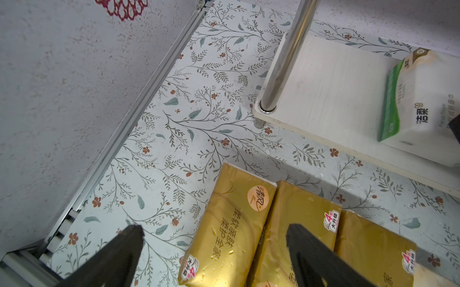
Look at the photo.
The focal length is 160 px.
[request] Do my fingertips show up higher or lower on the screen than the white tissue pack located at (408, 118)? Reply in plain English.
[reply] In the 2D image, the fingertips appear lower than the white tissue pack located at (408, 118).
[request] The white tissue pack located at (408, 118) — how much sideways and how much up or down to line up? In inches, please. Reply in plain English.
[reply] The horizontal and vertical correction to target the white tissue pack located at (408, 118) is 9.8 inches to the right and 0.7 inches up.
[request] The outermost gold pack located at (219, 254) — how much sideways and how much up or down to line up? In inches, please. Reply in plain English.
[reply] The horizontal and vertical correction to target the outermost gold pack located at (219, 254) is 0.0 inches to the right and 4.5 inches down.
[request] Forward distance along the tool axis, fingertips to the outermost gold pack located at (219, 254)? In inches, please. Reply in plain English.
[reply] The along-axis distance from the fingertips to the outermost gold pack located at (219, 254) works out to 2.1 inches.
